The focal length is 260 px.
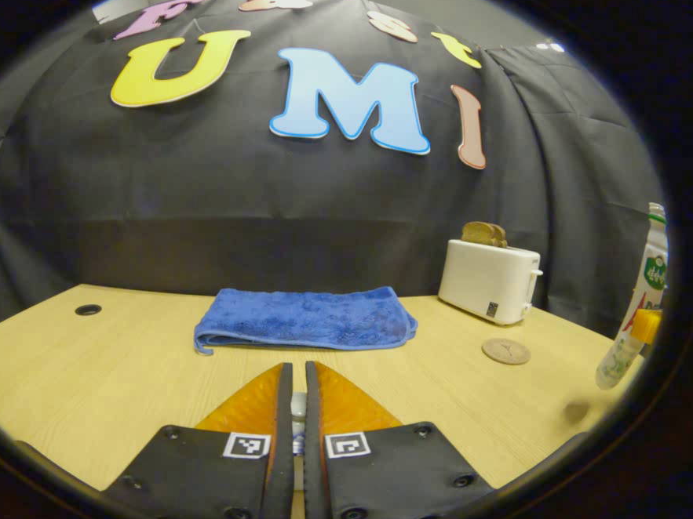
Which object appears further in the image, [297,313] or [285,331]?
[297,313]

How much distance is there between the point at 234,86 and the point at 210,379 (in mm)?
618

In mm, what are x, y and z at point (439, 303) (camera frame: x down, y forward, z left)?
(122, 591, -235)

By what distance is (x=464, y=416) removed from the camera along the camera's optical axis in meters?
0.199

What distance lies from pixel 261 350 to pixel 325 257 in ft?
0.890

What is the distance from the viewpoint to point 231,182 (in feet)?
1.404

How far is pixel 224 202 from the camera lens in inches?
16.97

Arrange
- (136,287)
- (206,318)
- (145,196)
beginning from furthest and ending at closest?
(136,287), (145,196), (206,318)

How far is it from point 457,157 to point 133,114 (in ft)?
2.663

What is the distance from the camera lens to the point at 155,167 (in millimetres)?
364

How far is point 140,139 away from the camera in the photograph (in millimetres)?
334

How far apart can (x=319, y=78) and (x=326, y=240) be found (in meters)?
0.438

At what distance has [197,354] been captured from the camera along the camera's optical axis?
0.263m

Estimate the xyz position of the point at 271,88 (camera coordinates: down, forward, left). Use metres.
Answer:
(-0.427, 0.411, 0.139)

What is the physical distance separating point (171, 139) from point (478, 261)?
0.710 m

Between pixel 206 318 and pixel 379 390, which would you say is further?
pixel 206 318

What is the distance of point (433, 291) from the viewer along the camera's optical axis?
2.128 ft

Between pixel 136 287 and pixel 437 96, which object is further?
pixel 437 96

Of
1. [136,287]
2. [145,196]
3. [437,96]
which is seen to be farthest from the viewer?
[437,96]

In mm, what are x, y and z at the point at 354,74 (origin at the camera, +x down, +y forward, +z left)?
(-518, 462, -54)

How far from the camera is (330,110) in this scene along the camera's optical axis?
460mm

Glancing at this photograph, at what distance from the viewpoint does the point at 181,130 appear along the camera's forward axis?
0.367 meters

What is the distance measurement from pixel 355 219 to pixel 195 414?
0.477 m
